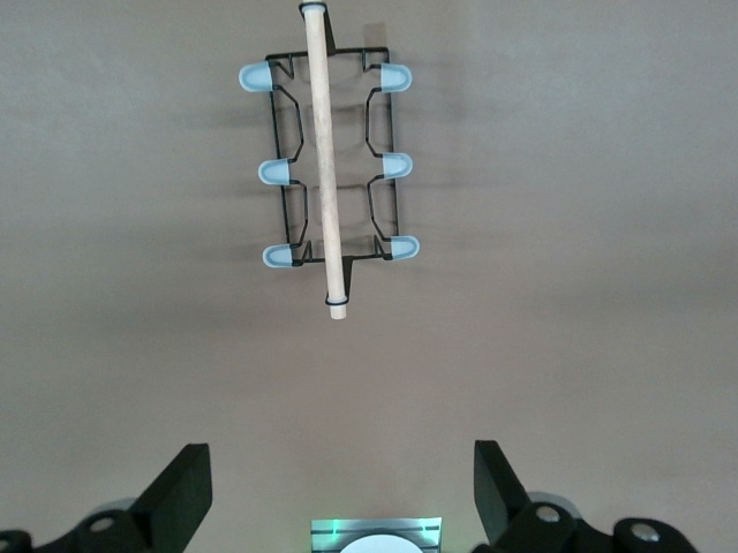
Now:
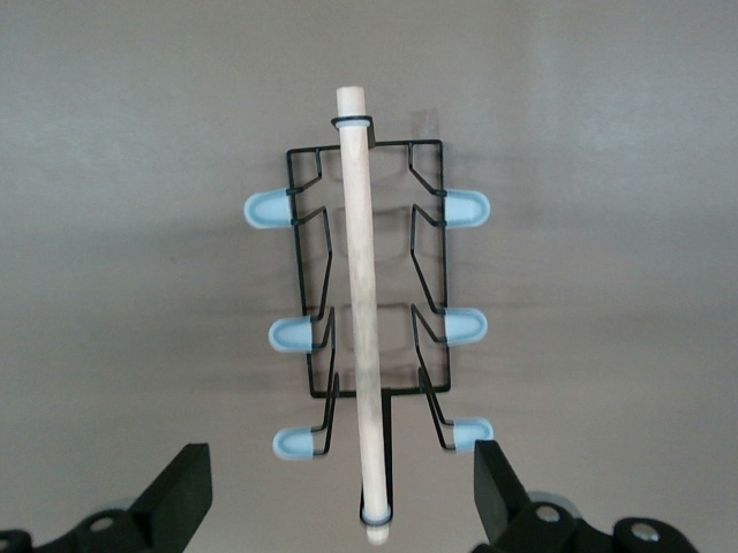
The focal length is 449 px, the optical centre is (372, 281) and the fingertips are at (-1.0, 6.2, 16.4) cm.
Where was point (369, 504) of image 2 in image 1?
[331, 289]
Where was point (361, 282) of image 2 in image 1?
[321, 123]
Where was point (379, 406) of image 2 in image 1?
[337, 216]
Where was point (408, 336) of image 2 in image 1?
[366, 212]
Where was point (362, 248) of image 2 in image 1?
[322, 98]
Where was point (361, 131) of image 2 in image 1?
[319, 14]
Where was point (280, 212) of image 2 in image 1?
[265, 78]
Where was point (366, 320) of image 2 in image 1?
[326, 150]
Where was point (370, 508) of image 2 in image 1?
[332, 292]
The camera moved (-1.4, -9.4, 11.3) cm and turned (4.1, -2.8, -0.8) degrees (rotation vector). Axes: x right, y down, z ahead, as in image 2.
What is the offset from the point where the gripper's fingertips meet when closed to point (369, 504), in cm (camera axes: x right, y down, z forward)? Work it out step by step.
In image 1: (331, 289)
Lens distortion: small
Corrected for the turn = (331, 289) rotated by (-4.1, 2.8, 0.8) degrees = (353, 321)
Shift in y = 321 - 504 = -183 px
Pixels from centre = 321 - 281 = 40 px
Depth = (focal length * move down - pixels from centre * move ahead) / shift = (449 * (-9.4) - 40 * 11.3) / (-183) = (-4220.6 - 452) / (-183) = -4672.6 / (-183) = 25.5 cm
Right of the camera = (x - centre x) * depth / focal length = (369 - 372) * 25.5 / 449 = -0.2 cm
Down from the camera = (y - centre y) * depth / focal length = (504 - 281) * 25.5 / 449 = 12.7 cm
From the fingertips = (right, down, depth) - fingertips = (-0.2, 12.7, 25.5) - (-1.0, 6.2, 16.4) = (0.8, 6.5, 9.1) cm
Between the fingers? no
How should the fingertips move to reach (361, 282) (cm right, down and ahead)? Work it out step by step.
In image 1: (321, 123)
Lens distortion: small
Corrected for the turn = (321, 123) rotated by (-4.1, 2.8, 0.8) degrees = (346, 158)
Shift in y = 158 - 282 = -124 px
Pixels from centre = 158 - 281 = -123 px
Depth = (focal length * move down - pixels from centre * move ahead) / shift = (449 * (-9.4) - (-123) * 11.3) / (-124) = (-4220.6 - (-1389.9)) / (-124) = -2830.7 / (-124) = 22.8 cm
Right of the camera = (x - centre x) * depth / focal length = (361 - 372) * 22.8 / 449 = -0.6 cm
Down from the camera = (y - centre y) * depth / focal length = (282 - 281) * 22.8 / 449 = 0.1 cm
From the fingertips = (right, down, depth) - fingertips = (-0.6, 0.1, 22.8) - (-1.0, 6.2, 16.4) = (0.4, -6.1, 6.4) cm
Between the fingers? no
